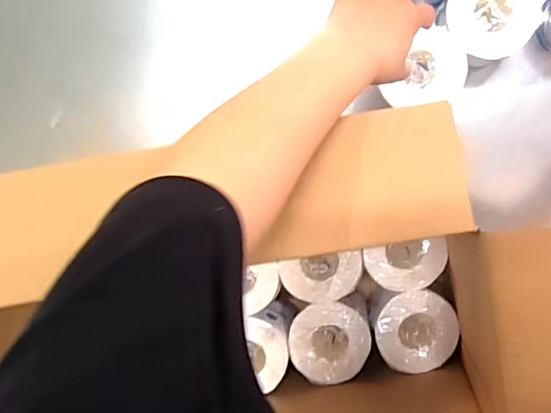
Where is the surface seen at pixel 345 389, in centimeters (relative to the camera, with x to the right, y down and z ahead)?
(8.4, 20.9, 56.5)

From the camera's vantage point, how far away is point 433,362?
0.548 meters

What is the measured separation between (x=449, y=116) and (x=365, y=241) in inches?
4.35

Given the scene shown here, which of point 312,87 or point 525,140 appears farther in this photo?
point 525,140

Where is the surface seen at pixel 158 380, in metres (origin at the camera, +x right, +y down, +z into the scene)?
(-0.049, 0.078, 0.239)

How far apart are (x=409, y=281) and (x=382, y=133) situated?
0.252 meters

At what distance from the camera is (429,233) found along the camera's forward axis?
33.5 centimetres

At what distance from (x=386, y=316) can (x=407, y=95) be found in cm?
25.4

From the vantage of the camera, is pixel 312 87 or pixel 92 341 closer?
pixel 92 341

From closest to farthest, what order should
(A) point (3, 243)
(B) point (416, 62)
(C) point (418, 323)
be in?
1. (A) point (3, 243)
2. (B) point (416, 62)
3. (C) point (418, 323)

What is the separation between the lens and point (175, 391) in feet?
0.800

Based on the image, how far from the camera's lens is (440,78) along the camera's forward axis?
0.510 m

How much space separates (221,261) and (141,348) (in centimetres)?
5.3

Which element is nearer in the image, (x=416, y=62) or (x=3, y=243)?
(x=3, y=243)

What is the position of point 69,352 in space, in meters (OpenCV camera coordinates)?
(-0.076, 0.056, 0.211)

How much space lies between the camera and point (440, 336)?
54.8 cm

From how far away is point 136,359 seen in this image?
0.232m

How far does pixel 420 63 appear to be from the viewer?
51.4 cm

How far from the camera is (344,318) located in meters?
0.572

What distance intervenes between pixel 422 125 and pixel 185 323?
0.688 feet

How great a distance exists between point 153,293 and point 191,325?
0.025 metres

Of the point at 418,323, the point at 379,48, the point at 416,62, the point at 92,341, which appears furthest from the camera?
the point at 418,323

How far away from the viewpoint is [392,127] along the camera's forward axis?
348 millimetres
